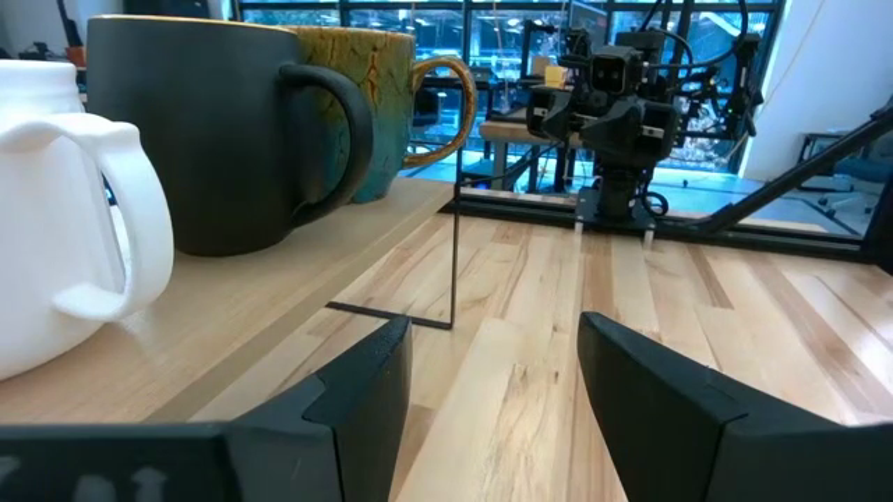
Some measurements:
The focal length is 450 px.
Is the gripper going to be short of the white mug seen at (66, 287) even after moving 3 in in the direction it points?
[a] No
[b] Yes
[a]
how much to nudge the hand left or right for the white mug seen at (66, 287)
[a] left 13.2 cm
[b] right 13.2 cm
[a]
